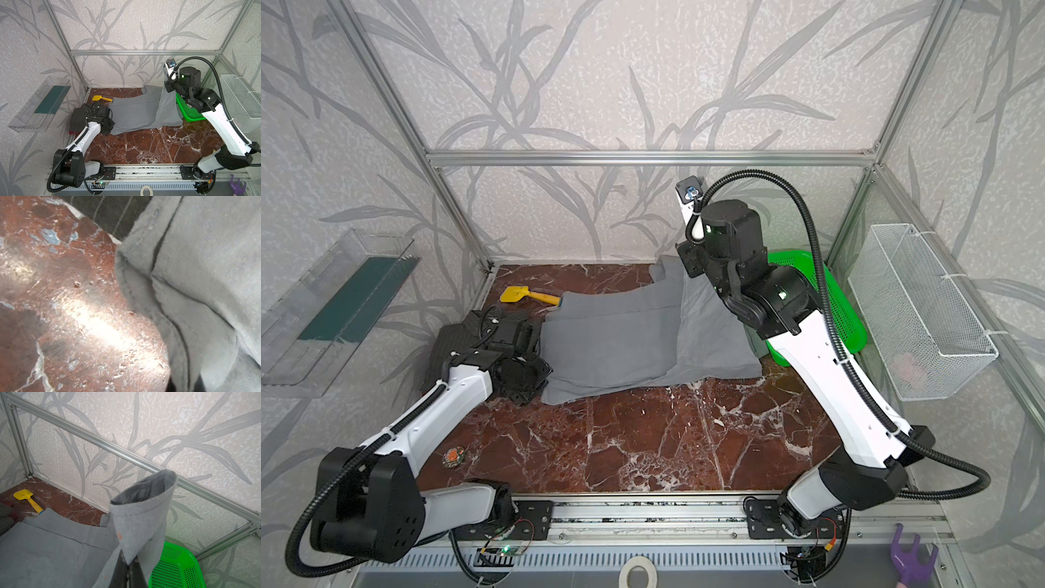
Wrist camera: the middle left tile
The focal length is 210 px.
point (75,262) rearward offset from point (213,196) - 1.5 in.
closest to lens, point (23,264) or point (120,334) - Point (23,264).
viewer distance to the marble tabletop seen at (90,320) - 6.6 in.
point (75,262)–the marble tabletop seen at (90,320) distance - 1.6 in.
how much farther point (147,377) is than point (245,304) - 1.6 in.
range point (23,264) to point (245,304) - 6.2 in.
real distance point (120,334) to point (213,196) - 4.6 in.
